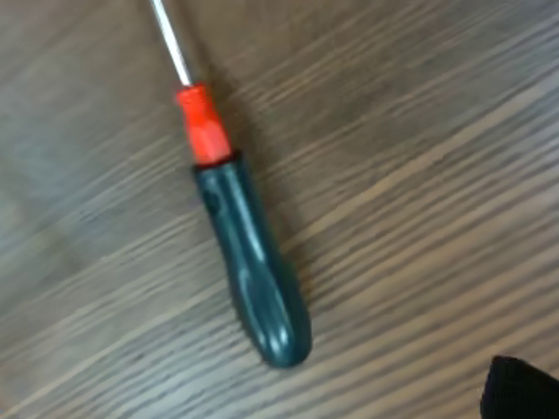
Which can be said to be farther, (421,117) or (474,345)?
(474,345)

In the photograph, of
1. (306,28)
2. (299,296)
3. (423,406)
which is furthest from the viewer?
(423,406)

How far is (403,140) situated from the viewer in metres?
0.17

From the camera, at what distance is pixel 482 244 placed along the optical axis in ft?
0.59

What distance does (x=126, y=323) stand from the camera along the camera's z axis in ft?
0.63

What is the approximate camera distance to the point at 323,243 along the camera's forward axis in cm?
18.0

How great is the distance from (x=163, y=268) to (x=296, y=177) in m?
0.06

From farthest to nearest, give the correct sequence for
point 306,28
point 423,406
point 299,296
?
point 423,406 > point 299,296 > point 306,28

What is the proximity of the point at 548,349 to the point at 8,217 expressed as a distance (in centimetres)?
19.7

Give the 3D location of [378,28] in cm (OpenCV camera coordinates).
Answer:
(2.9, -5.3, 15.4)

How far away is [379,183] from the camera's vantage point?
17.2cm

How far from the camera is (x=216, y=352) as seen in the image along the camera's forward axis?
0.20m

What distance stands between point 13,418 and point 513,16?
234 millimetres

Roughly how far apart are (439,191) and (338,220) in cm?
3.3

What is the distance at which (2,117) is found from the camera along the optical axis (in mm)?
163

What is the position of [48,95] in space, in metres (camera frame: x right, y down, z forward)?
(-0.074, -0.037, 0.161)

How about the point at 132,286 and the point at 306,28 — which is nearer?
the point at 306,28

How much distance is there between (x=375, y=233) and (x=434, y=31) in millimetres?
66

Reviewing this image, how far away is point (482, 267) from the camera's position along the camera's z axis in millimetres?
183

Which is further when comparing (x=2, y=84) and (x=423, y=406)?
(x=423, y=406)

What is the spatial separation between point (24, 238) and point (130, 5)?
90 mm

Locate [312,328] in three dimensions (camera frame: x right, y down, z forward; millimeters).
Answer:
(11, 43, 192)

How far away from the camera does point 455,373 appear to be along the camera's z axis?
19.9cm
